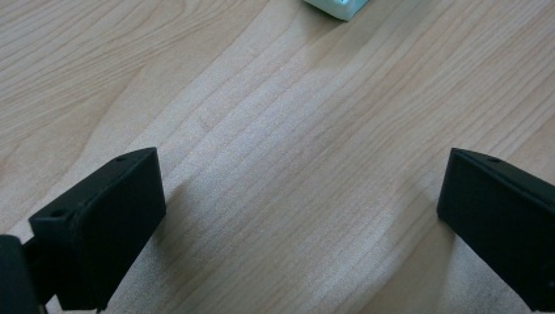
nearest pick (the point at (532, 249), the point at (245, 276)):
the point at (532, 249)
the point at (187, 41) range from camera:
127 mm
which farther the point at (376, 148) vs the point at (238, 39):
the point at (238, 39)
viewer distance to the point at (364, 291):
86 mm
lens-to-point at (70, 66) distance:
121 mm
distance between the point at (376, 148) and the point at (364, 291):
49 mm
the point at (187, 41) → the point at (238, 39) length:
23 mm
